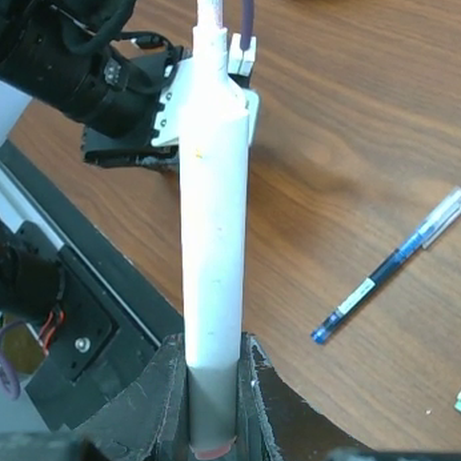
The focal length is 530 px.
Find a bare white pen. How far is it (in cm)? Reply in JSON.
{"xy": [215, 116], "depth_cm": 9.0}
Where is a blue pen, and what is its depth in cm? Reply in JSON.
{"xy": [457, 201], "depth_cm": 34.8}
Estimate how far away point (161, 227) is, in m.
0.487
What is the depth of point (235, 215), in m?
0.103
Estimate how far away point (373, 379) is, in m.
0.349
